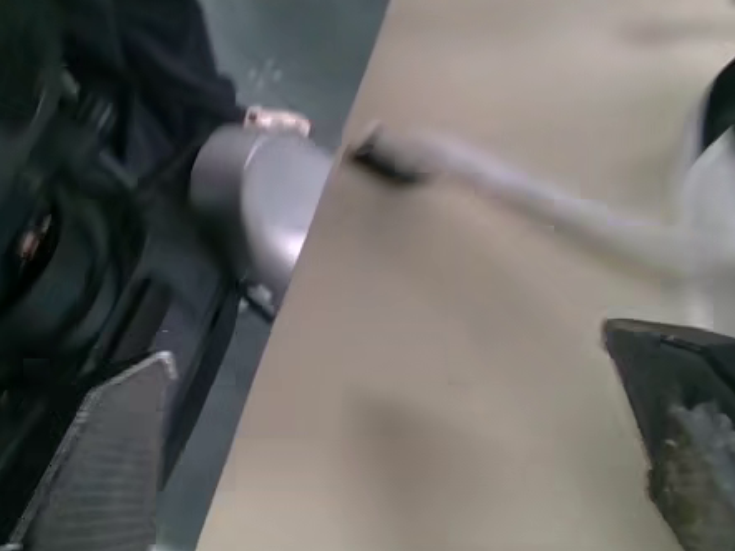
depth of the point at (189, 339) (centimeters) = 30
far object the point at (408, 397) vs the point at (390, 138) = point at (390, 138)
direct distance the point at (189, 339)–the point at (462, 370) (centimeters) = 17
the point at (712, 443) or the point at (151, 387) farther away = point at (151, 387)
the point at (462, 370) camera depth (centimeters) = 17
